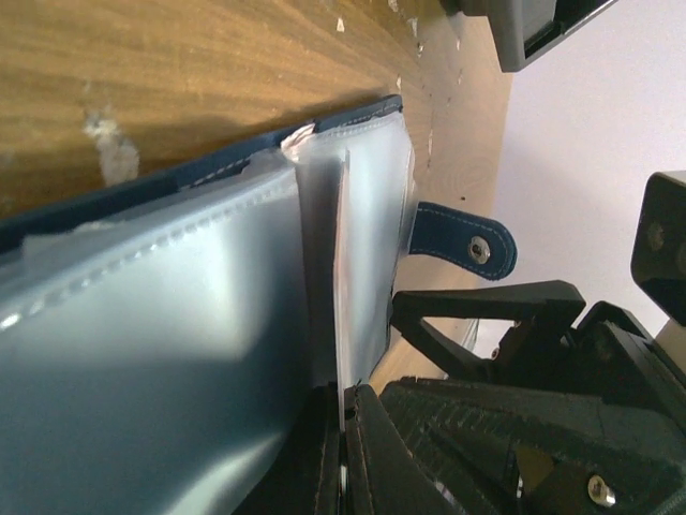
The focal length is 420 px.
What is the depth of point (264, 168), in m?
0.073
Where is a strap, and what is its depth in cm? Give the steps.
Location: (477, 244)
Edges: (414, 228), (515, 256)
Apparent size = √((515 - 414)² + (256 - 228)²) = 105 px
Actual size ≈ 4.0 cm
Distance = focal length · actual size / apparent size = 420 · 4.0 / 105 = 16.0 cm
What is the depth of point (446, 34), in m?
0.194
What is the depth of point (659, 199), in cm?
14.0
